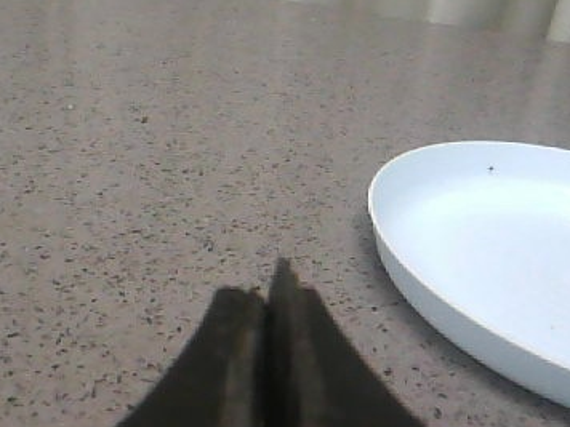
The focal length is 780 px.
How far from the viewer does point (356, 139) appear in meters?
0.41

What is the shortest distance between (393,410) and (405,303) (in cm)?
19.8

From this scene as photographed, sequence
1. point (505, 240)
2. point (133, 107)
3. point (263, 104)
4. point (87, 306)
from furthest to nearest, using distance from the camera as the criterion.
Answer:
1. point (263, 104)
2. point (133, 107)
3. point (505, 240)
4. point (87, 306)

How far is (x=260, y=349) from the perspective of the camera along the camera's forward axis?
0.10m

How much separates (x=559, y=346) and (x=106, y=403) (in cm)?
15.3

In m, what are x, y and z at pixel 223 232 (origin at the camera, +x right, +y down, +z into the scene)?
(-0.024, 0.007, 0.303)

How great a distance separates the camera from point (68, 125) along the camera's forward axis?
1.209 ft

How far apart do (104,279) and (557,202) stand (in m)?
0.22

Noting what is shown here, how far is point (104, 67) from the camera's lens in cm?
44.6

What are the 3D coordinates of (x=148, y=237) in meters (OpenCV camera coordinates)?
(-0.051, 0.009, 0.290)

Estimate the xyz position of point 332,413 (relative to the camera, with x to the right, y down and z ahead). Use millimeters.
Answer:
(5, 21, 83)

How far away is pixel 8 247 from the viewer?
271 millimetres

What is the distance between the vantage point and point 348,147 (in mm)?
398

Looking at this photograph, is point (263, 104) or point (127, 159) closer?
point (127, 159)

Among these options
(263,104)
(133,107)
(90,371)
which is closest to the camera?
(90,371)

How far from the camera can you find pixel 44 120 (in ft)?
1.21

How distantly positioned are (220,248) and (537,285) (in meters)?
0.12

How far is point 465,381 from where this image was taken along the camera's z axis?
0.812 feet

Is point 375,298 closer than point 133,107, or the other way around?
point 375,298

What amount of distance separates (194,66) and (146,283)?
0.24 metres

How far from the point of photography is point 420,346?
0.26 meters

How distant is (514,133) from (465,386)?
0.25 metres

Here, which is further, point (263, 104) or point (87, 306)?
point (263, 104)
